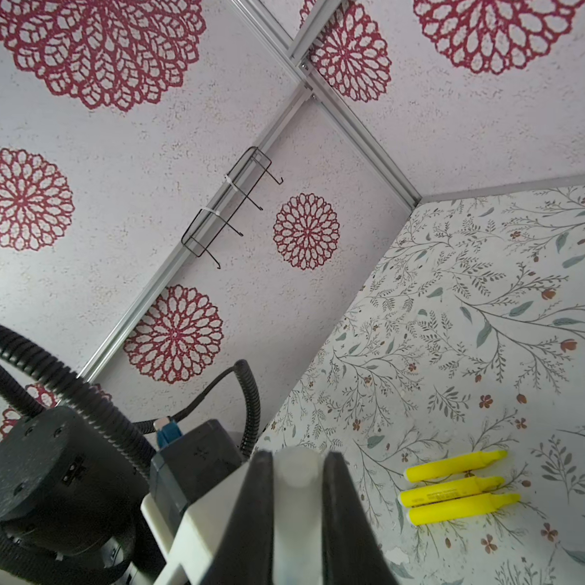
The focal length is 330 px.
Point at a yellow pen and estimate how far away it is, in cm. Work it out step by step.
Position in the image: (489, 502)
Opposite edges: (409, 518), (519, 497)
Span in pixels = sqrt((519 - 409)**2 + (518 - 497)**2) = 112 px
Real span ~ 11.7 cm
Depth = focal length * real span / span in pixels = 330 * 11.7 / 112 = 34.5 cm
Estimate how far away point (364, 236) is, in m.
0.849
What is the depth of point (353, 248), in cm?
84.4
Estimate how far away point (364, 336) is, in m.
0.659
